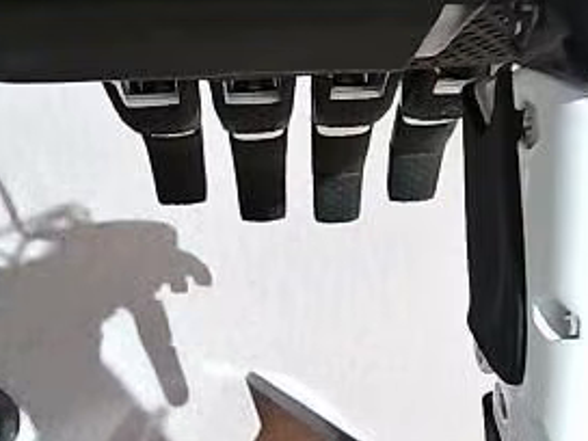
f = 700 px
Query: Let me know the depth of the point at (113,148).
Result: 58.3cm
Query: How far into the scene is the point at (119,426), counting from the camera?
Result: 54.1cm
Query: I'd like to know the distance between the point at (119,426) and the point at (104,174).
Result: 20.5cm
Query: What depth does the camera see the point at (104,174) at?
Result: 57.6cm
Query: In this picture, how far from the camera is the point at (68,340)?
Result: 53.9cm
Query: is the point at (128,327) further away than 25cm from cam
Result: yes
